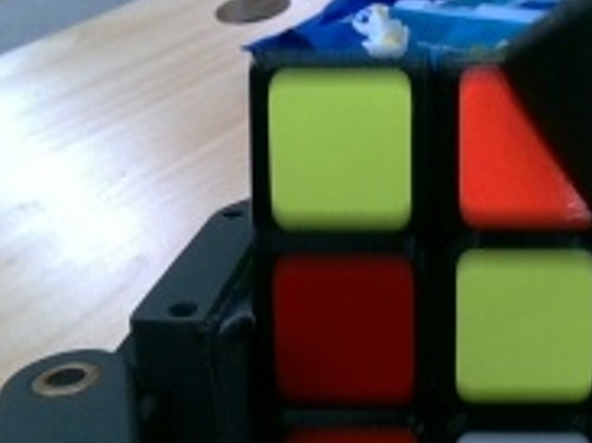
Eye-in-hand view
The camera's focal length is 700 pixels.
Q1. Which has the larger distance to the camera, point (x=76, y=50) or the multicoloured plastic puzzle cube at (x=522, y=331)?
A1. Point (x=76, y=50) is the farther one.

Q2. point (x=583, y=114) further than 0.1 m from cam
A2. no

